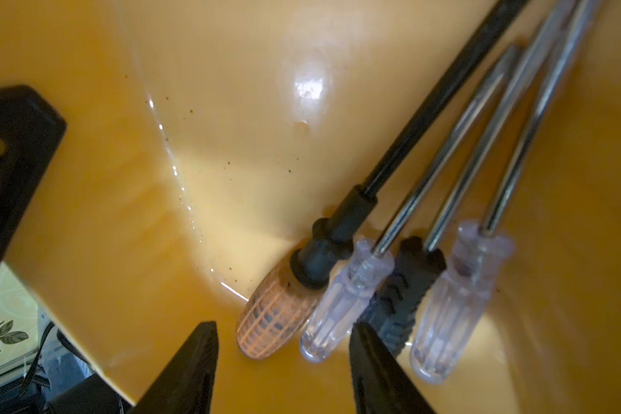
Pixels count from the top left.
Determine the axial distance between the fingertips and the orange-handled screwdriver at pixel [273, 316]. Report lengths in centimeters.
1.6
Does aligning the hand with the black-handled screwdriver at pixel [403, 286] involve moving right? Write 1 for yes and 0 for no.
1
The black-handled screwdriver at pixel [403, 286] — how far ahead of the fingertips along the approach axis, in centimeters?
1.2
